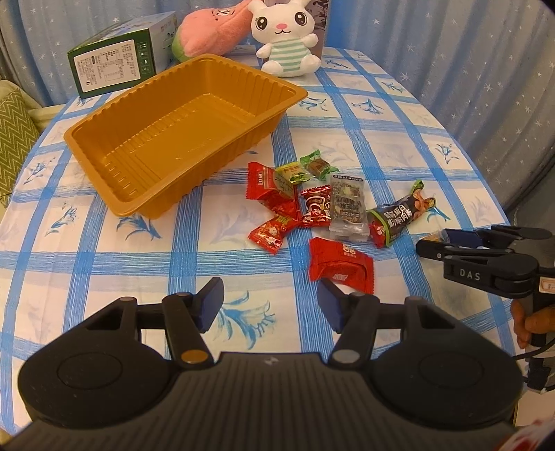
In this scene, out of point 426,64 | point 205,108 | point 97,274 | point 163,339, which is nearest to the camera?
point 163,339

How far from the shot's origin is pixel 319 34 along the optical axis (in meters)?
0.452

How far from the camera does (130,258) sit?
0.237m

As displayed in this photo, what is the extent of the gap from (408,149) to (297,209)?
235 mm

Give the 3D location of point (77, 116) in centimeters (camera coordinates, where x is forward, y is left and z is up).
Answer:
(38.4, 39.3, 20.9)

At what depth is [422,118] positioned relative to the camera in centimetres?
42.2

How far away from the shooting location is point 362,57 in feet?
1.982

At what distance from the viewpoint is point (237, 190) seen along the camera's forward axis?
0.963 ft

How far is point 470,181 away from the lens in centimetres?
33.1

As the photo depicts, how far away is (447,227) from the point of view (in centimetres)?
27.8

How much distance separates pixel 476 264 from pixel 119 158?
1.408ft

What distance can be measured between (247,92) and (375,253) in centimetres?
29.0

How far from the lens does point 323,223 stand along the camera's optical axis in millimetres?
258

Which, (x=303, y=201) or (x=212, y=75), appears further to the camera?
(x=212, y=75)

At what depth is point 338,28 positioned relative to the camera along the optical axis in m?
0.611

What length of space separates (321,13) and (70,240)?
600 mm

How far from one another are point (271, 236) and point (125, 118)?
279mm

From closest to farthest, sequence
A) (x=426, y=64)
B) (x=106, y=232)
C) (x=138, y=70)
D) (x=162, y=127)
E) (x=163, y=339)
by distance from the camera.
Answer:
(x=163, y=339)
(x=106, y=232)
(x=162, y=127)
(x=138, y=70)
(x=426, y=64)

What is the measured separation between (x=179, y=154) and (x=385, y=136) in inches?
12.29

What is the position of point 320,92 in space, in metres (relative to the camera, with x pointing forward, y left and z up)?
(0.434, -0.091, 0.236)

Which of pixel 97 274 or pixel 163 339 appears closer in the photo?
pixel 163 339

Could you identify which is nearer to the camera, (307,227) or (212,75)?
(307,227)

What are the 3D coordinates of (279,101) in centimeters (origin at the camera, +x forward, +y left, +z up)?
(33.3, -1.1, 16.4)
